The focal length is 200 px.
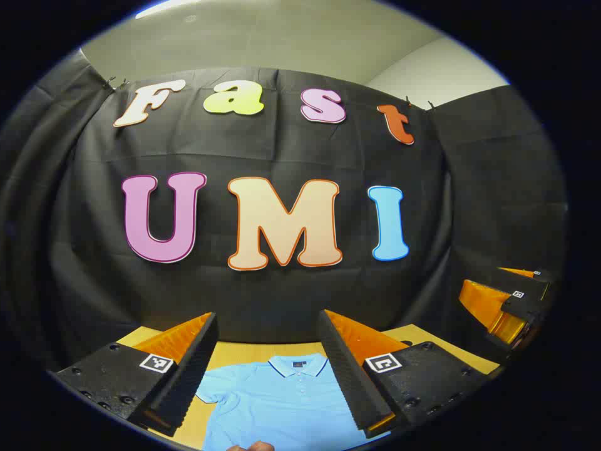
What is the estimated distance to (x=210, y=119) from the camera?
1.899 feet

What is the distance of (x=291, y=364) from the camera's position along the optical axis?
1.390 feet

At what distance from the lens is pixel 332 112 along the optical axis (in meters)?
0.700

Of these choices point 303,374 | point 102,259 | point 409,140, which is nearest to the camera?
point 303,374

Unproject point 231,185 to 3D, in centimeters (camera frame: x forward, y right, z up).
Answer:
(55.5, -20.0, 13.7)

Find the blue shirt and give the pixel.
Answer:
(277, 401)

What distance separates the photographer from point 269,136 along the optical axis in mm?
612

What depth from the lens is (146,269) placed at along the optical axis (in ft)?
1.540

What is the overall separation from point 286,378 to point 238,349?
20.8cm

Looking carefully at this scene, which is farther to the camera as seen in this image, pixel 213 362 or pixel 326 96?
pixel 326 96

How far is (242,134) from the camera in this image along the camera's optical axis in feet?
1.947

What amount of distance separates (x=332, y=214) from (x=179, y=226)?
449mm

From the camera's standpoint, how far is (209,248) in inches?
20.36

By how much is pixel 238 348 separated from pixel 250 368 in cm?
12.5

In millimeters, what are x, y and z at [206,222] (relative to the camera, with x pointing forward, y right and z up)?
(524, -265, 10)

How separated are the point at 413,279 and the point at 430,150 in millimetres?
640

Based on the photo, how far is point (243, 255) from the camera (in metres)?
0.532

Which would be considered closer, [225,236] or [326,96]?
[225,236]
